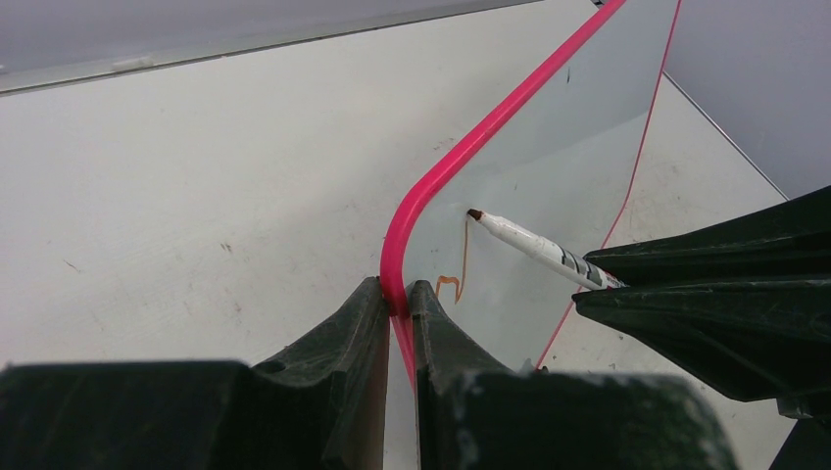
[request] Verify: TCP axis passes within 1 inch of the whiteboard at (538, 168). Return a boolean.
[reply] False
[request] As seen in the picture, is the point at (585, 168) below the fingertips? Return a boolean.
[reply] False.
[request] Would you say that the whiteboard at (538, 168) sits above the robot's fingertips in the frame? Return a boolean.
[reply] True.
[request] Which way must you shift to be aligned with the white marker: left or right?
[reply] To reach the white marker, the hand has to go right.
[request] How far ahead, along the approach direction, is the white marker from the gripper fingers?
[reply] The approach depth from the fingertips to the white marker is about 0.8 inches.
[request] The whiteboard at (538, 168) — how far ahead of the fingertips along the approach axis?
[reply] The forward distance from the fingertips along the gripper's axis to the whiteboard at (538, 168) is 3.1 inches.
